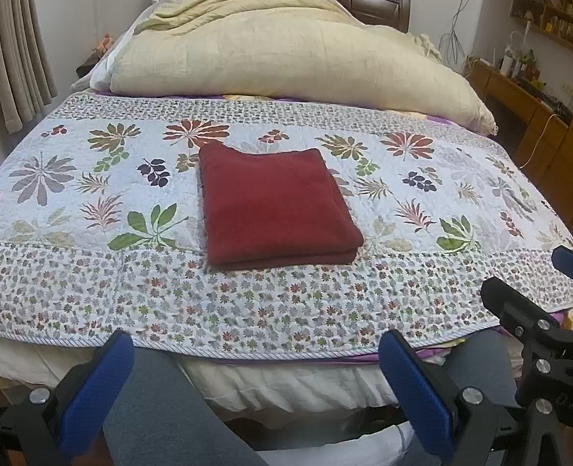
**Depth estimate for the flat rectangle at (277,204), please. (in inches) No need to be exact.**
18

**Roughly how much farther back than point (37,172) is point (414,83)? (in inches) No need to be exact.**
18

**Need to know if the bed at (279,44) is further from the camera than point (268,144). Write 1 for yes and 0 for no.**
1

